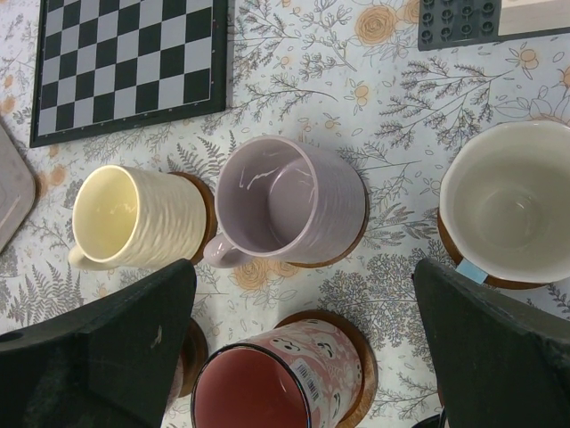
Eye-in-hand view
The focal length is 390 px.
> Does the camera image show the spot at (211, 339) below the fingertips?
yes
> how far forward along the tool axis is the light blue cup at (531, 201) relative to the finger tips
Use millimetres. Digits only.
109
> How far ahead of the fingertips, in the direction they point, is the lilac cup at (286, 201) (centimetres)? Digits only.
17.2
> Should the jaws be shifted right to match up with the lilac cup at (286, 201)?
no
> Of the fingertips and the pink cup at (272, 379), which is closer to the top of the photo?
the fingertips
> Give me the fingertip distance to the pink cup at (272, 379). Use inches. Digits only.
5.2
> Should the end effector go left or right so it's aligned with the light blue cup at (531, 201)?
right
